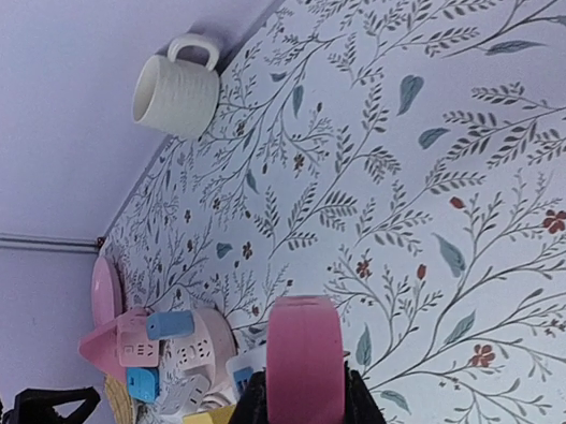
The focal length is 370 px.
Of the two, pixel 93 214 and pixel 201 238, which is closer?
pixel 201 238

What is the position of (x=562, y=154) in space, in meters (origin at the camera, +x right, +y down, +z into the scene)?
(0.154, -0.031, 0.160)

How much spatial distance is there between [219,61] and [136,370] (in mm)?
478

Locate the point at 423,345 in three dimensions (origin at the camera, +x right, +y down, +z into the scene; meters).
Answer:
(0.091, 0.088, 0.218)

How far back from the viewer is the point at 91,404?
29.2 cm

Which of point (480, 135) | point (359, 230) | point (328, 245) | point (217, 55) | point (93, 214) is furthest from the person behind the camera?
point (93, 214)

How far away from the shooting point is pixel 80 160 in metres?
0.587

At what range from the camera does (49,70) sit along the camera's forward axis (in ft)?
1.303

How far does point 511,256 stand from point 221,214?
304 millimetres

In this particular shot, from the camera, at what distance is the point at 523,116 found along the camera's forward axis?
0.178 metres

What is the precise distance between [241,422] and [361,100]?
0.252 metres

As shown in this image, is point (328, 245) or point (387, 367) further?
point (328, 245)

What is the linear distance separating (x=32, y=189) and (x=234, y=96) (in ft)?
1.627

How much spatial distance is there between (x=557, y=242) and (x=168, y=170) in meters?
0.504

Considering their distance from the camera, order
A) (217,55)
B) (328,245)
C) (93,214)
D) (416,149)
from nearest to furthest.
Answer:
1. (416,149)
2. (328,245)
3. (217,55)
4. (93,214)

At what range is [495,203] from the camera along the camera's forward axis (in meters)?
0.191

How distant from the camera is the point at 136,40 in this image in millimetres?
402

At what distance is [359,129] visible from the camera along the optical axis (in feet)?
0.893

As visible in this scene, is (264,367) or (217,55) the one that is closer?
(264,367)

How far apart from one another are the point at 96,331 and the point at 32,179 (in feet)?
1.035

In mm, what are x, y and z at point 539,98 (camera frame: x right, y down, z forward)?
(149, -66, 170)

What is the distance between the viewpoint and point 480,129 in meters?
0.200

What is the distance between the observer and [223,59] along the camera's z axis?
442mm
